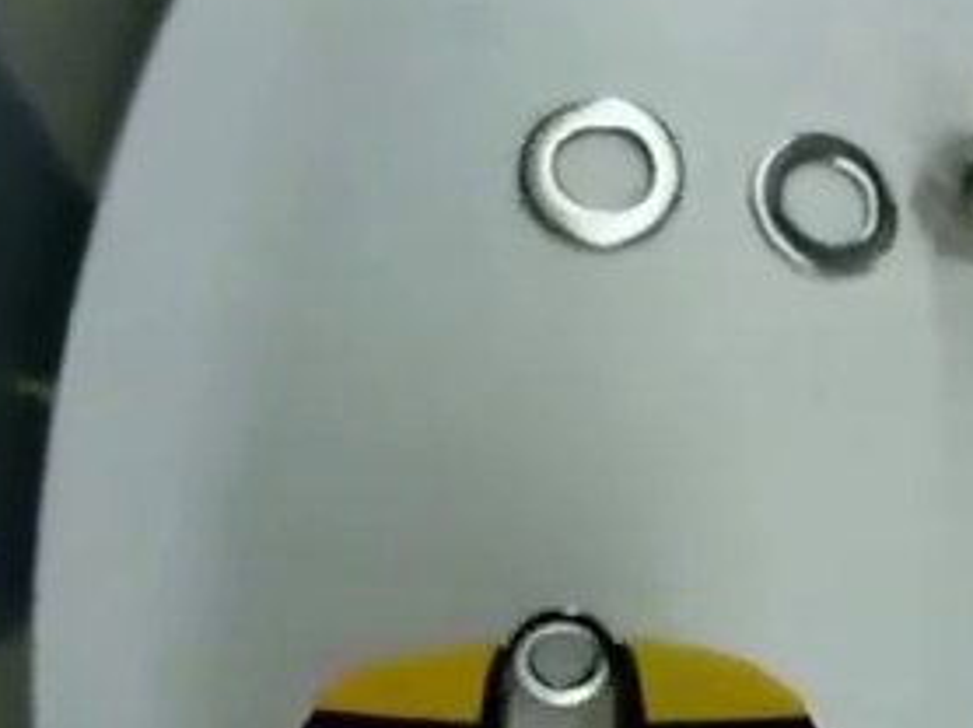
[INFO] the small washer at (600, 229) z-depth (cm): 15.3
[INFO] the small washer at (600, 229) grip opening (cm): 3.4
